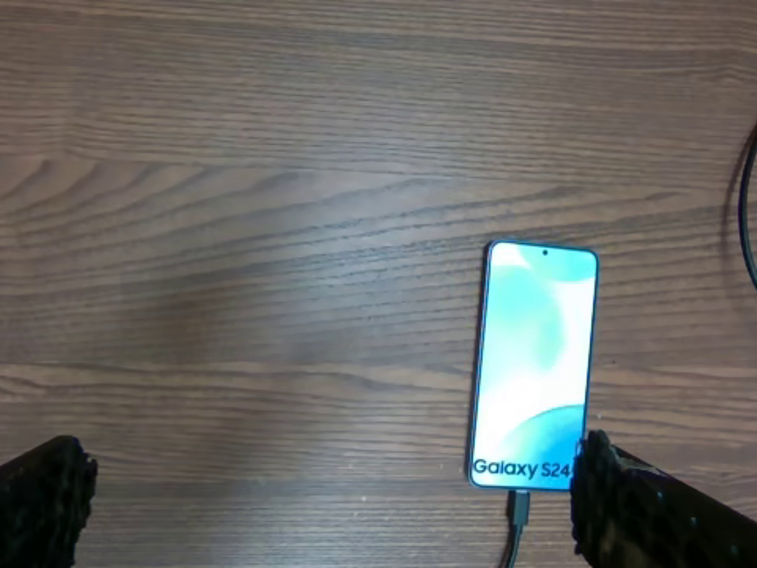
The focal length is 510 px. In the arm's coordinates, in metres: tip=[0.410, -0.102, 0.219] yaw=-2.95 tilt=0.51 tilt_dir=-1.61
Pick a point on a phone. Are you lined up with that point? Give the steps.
Phone: pixel (535, 336)
Spot straight below the gripper: (290, 351)
Gap right in the picture ≈ 0.158 m
Gap up in the picture ≈ 0.010 m
Picture right, in the arm's axes = (cos(yaw), sin(yaw)) = (cos(-2.95), sin(-2.95)) = (-0.982, -0.190)
Picture up, in the arm's axes = (-sin(yaw), cos(yaw)) = (0.190, -0.982)
Move = gap right × picture right + gap up × picture up = 0.158 × (-0.982, -0.190) + 0.010 × (0.190, -0.982) = (-0.153, -0.040) m
New position = tip + move = (0.410, -0.102) + (-0.153, -0.040) = (0.257, -0.142) m
Length of the move = √((-0.153)² + (-0.040)²) = 0.158 m
Lined up (within 0.02 m)? 0.158 ≥ 0.02, so no
